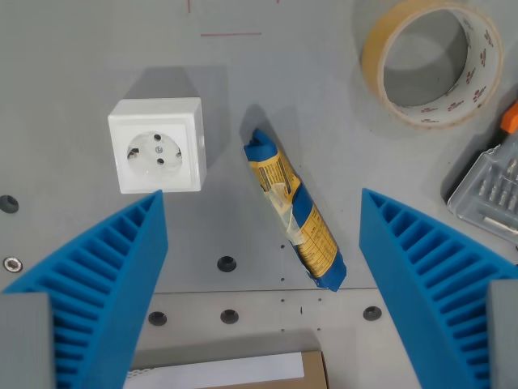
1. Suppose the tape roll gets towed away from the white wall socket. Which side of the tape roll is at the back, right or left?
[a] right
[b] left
[b] left
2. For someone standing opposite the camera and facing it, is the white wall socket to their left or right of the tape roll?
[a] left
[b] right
[b] right
